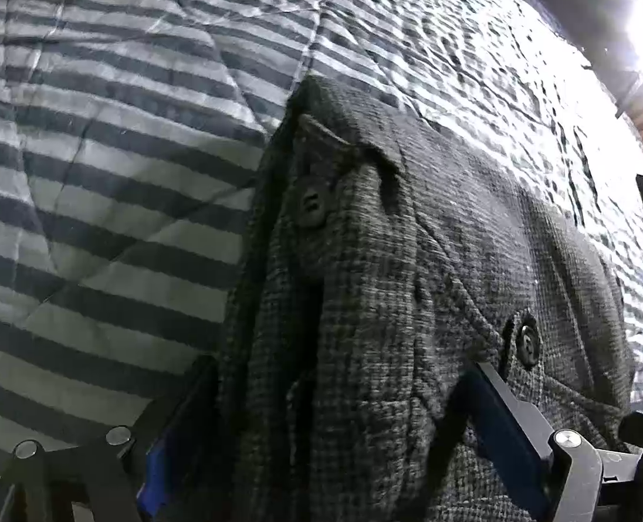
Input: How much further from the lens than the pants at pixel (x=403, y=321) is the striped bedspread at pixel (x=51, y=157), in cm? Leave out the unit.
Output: 2.6
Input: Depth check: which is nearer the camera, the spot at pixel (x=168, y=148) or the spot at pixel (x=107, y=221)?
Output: spot at pixel (x=107, y=221)
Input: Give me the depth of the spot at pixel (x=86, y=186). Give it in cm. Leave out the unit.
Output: 11.8
